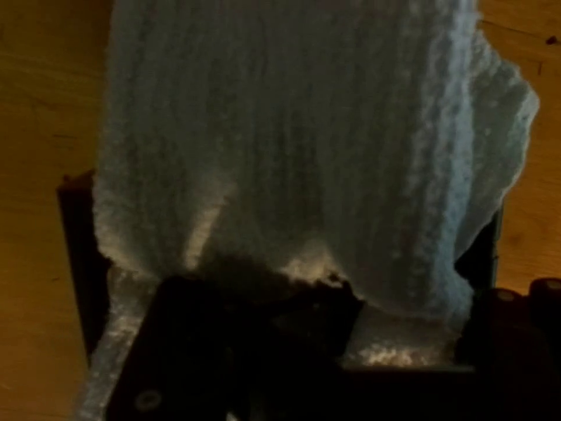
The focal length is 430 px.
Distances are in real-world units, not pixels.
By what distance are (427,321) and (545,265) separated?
0.23m

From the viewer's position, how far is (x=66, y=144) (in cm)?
24.5

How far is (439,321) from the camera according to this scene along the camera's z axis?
0.347 feet

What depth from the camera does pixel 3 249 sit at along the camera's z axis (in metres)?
0.26

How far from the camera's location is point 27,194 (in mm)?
251

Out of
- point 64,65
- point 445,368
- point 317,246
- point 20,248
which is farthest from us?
point 20,248

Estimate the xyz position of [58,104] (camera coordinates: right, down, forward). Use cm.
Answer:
(-12.4, -5.9, 23.9)

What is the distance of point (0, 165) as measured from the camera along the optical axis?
0.24 meters

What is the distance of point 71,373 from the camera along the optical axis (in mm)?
285

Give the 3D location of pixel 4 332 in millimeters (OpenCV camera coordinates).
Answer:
(-175, 77, 272)

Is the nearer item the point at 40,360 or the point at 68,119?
the point at 68,119

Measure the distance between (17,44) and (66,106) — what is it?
0.04m

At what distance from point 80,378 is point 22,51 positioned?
0.20 m

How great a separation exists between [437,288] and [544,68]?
0.705 ft

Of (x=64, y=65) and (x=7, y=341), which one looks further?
(x=7, y=341)

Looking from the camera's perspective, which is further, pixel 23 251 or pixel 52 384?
pixel 52 384

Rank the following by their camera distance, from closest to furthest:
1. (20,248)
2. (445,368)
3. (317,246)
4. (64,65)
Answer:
(445,368) < (317,246) < (64,65) < (20,248)

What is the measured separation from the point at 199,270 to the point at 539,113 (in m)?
0.24

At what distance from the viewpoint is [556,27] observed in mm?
249

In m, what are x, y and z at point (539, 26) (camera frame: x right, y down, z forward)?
(0.150, -0.107, 0.248)

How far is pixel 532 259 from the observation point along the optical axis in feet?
0.95

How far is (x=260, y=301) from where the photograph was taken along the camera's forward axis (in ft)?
0.40

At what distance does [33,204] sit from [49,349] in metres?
0.10
